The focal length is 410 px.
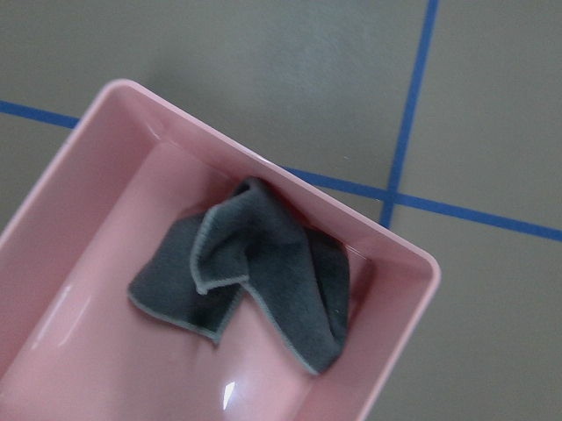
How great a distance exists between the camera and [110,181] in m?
0.312

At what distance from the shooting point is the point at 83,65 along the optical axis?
14.16 inches

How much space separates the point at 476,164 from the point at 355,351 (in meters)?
0.200

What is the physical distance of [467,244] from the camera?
358 mm

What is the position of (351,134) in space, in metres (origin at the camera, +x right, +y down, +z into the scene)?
(0.062, -0.067, 0.364)

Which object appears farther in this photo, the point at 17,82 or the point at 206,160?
the point at 17,82

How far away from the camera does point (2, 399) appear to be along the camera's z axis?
318 mm

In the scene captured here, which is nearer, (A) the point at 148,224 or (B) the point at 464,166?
(A) the point at 148,224

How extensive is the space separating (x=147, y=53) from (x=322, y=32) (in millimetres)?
160

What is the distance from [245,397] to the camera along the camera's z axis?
0.333 meters

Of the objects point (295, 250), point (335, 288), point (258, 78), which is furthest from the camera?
point (258, 78)

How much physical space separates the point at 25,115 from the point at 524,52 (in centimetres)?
45.6

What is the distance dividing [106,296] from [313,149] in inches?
8.42

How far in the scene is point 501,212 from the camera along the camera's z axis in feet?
1.189

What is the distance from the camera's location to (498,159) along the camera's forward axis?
14.46 inches

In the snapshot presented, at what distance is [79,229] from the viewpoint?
0.309 metres

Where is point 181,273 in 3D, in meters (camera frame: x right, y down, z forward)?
(-0.078, 0.049, 0.313)

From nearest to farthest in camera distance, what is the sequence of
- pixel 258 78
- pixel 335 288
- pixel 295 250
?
1. pixel 295 250
2. pixel 335 288
3. pixel 258 78

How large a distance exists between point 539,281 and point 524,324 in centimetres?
4.0

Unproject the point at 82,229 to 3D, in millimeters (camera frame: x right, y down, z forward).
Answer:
(-154, 16, 313)

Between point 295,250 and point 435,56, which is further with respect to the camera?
point 435,56

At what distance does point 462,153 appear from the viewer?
36.6 centimetres

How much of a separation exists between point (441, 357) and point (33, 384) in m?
0.335
